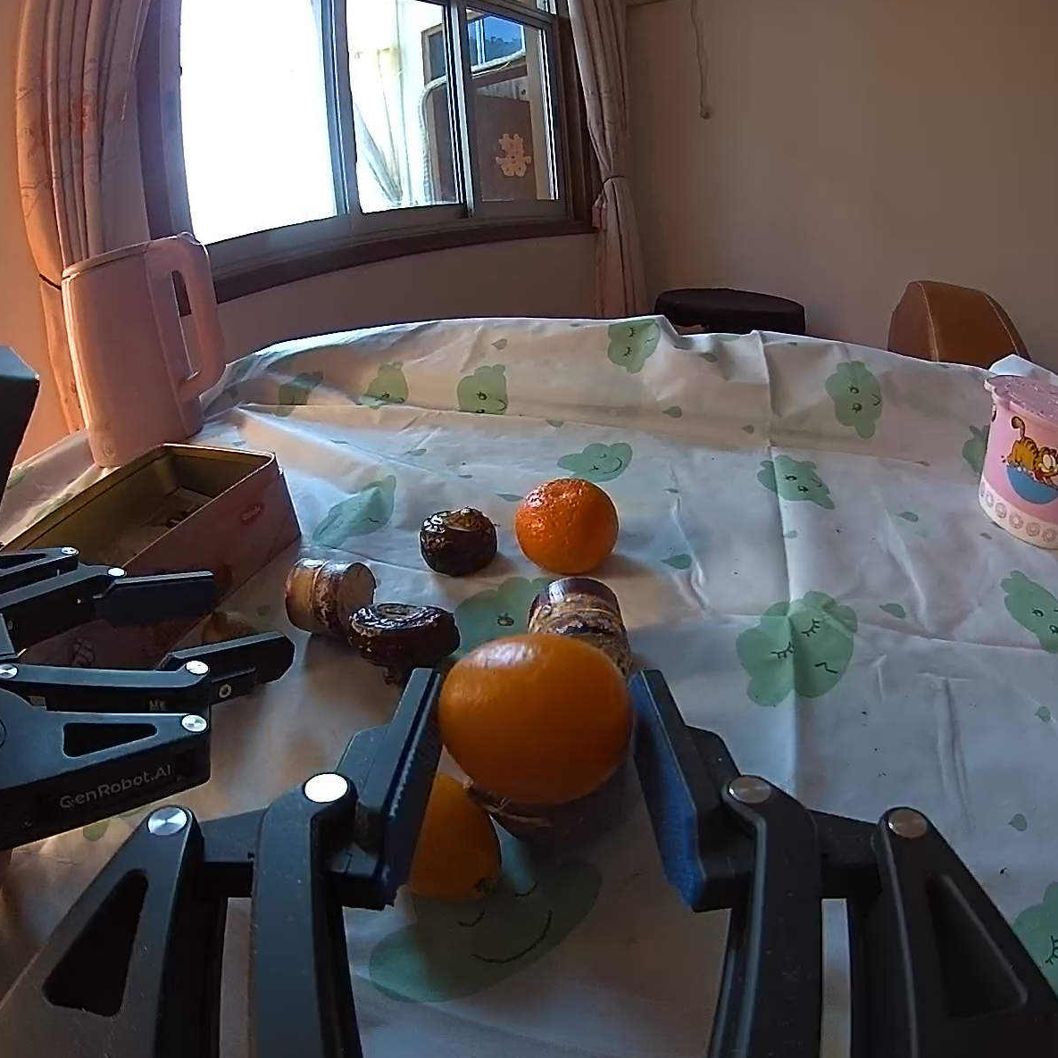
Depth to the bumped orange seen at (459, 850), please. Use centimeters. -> 11.7 cm
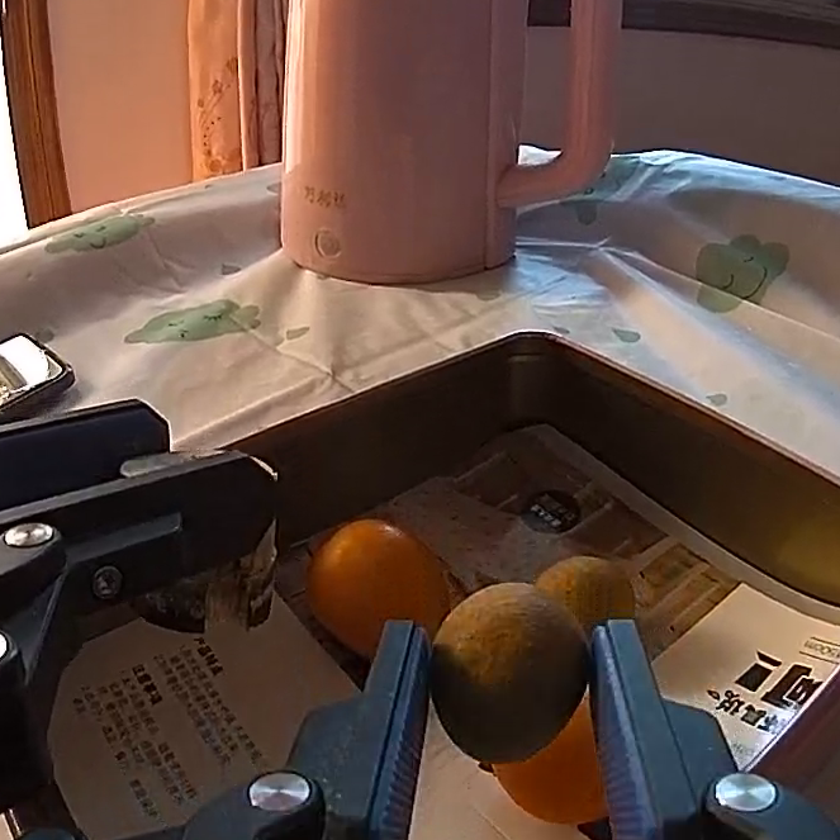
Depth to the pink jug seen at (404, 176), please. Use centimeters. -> 37.9 cm
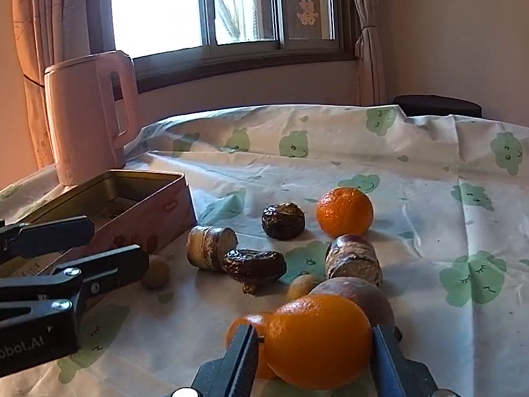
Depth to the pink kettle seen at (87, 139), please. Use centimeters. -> 44.1 cm
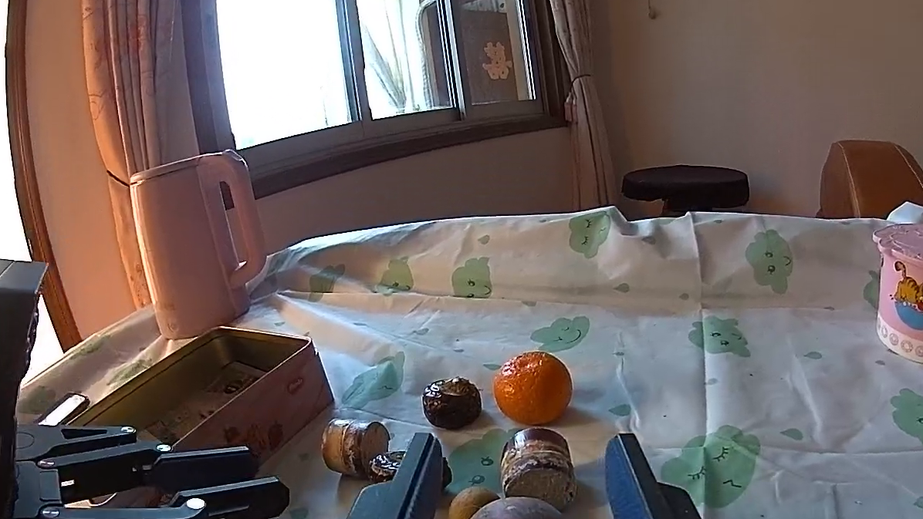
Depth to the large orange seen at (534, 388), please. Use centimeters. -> 26.5 cm
